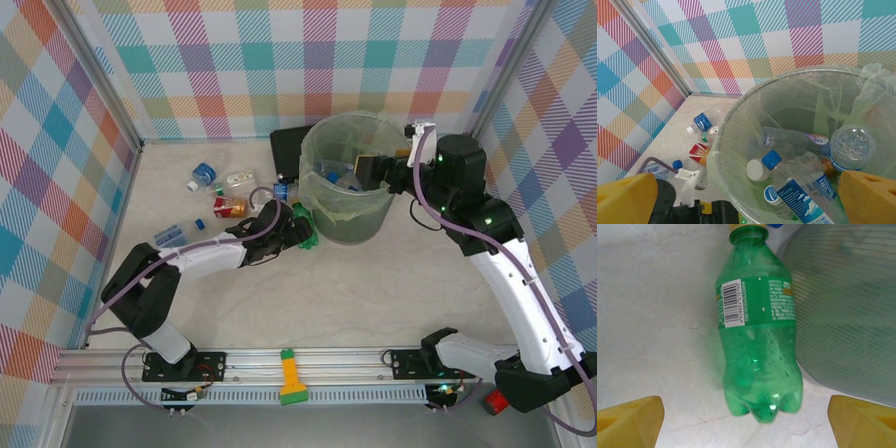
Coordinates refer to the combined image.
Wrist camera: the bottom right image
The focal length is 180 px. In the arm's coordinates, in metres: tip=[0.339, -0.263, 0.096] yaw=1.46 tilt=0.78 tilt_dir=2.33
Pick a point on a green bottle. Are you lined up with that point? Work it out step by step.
Green bottle: pixel (758, 340)
Going straight down, the gripper lands at: (698, 387)
Offset right in the image ≈ 0.023 m
Offset up in the image ≈ 0.036 m
Image right, in the arm's axes = (cos(yaw), sin(yaw)) = (cos(1.46), sin(1.46)) = (0.111, 0.994)
Image up, in the arm's axes = (-sin(yaw), cos(yaw)) = (-0.994, 0.111)
Move = offset right * image right + offset up * image up = 0.023 * (0.111, 0.994) + 0.036 * (-0.994, 0.111) = (-0.033, 0.027) m
Target = tip + move = (0.339, -0.263) + (-0.033, 0.027) = (0.306, -0.236) m
Length of the move = sqrt((-0.033)^2 + 0.027^2) = 0.043 m
Lined up (within 0.02 m)? 0.043 >= 0.02, so no
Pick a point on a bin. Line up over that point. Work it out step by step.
Bin: pixel (844, 308)
Going straight down, the gripper lands at: (698, 387)
Offset right in the image ≈ 0.069 m
Offset up in the image ≈ 0.056 m
Image right, in the arm's axes = (cos(yaw), sin(yaw)) = (cos(1.46), sin(1.46)) = (0.111, 0.994)
Image up, in the arm's axes = (-sin(yaw), cos(yaw)) = (-0.994, 0.111)
Move = offset right * image right + offset up * image up = 0.069 * (0.111, 0.994) + 0.056 * (-0.994, 0.111) = (-0.048, 0.075) m
Target = tip + move = (0.339, -0.263) + (-0.048, 0.075) = (0.291, -0.188) m
Length of the move = sqrt((-0.048)^2 + 0.075^2) = 0.089 m
Lined up before the move (within 0.02 m)? 0.089 >= 0.02, so no
